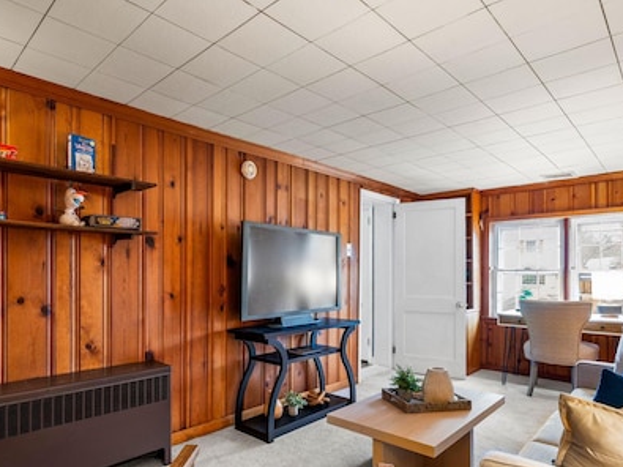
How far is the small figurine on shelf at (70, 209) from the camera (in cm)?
248.8
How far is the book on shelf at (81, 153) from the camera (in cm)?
254.7
